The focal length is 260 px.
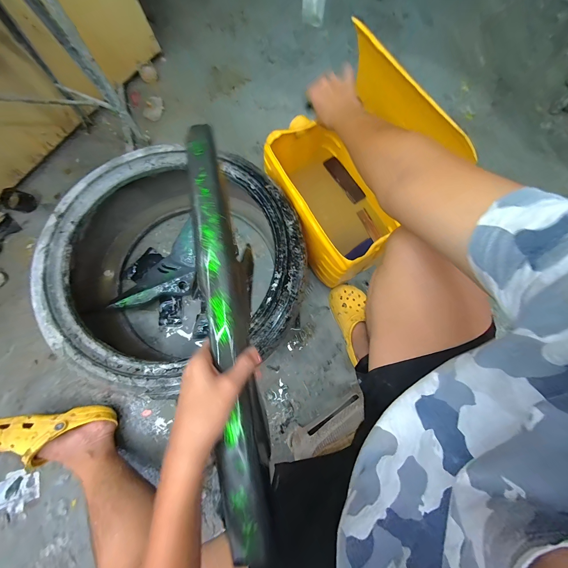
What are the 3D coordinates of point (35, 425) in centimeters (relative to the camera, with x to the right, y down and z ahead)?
(-55.6, 31.6, 57.2)

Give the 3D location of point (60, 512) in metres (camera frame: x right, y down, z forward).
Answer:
(-0.529, 0.541, 0.606)

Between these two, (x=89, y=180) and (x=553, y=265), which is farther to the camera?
(x=89, y=180)

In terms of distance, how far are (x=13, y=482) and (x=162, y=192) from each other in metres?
0.833

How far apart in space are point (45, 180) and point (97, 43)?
1.560 feet

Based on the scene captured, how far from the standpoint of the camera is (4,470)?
64.0cm

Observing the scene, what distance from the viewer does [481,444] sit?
0.750 ft

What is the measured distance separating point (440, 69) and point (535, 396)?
141.5cm

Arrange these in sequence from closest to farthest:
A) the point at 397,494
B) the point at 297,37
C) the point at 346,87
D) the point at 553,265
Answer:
the point at 553,265 < the point at 397,494 < the point at 346,87 < the point at 297,37

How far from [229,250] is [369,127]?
10.43 inches

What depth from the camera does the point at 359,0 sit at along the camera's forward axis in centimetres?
119.0

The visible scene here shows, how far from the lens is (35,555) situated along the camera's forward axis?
1.903 feet

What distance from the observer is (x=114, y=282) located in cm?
75.3

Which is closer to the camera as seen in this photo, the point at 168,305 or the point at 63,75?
the point at 168,305

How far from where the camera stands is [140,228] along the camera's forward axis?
78.8cm

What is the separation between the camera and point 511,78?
1061 millimetres

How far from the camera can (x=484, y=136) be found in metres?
1.012

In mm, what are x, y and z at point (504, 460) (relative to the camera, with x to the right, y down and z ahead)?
(152, 122, 177)

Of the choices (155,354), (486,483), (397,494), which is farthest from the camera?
(155,354)

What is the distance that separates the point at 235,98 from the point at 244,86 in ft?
0.187

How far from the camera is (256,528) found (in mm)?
268

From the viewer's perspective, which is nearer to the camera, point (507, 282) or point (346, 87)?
point (507, 282)

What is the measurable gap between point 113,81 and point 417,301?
1215 mm
